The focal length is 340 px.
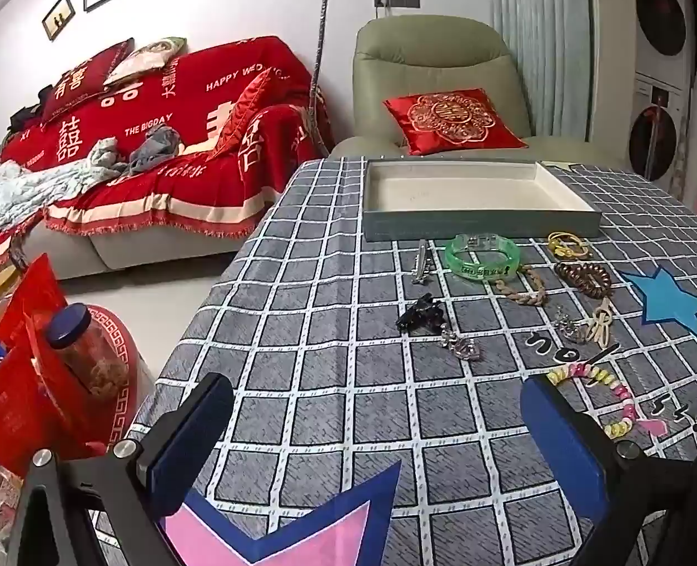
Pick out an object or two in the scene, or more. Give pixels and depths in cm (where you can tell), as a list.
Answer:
- green armchair (438,86): 121.8 cm
- red-covered sofa (126,206): 107.5 cm
- brown coil hair tie (584,278)
- green bangle (481,257)
- shallow grey tray (483,225): 34.6 cm
- jar (88,347): 43.1 cm

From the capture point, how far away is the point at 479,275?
28.7cm

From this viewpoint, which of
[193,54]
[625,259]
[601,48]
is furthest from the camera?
[193,54]

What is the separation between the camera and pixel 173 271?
143.3 cm

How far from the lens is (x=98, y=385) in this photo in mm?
445

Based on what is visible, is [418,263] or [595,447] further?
[418,263]

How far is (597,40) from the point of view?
84.1cm

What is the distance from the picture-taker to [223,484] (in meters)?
0.165

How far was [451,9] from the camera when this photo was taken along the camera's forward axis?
142.0 cm

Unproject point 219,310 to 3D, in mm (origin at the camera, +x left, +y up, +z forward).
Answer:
(116, -24, 291)

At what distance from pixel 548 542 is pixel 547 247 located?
303mm

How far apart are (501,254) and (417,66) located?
1.274m

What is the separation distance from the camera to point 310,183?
0.542m

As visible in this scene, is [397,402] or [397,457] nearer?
[397,457]

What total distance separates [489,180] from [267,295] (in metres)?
0.401

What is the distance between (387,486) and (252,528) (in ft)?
0.254

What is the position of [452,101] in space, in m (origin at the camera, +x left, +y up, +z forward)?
(-0.374, 0.671, 1.094)

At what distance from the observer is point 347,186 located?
522 mm
